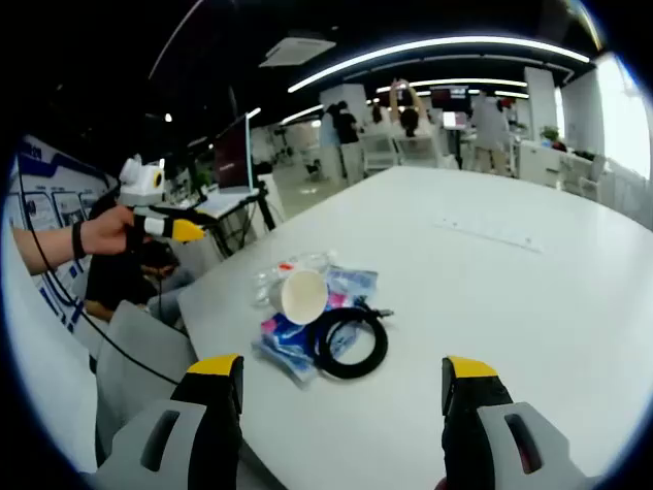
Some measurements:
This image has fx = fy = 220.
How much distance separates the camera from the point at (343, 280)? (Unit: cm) Its depth is about 37.7 centimeters.
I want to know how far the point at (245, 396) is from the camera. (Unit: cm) That's 23.2 centimeters.
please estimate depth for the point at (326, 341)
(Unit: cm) Roughly 27.0 centimeters from the viewpoint.
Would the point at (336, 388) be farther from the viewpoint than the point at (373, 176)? no
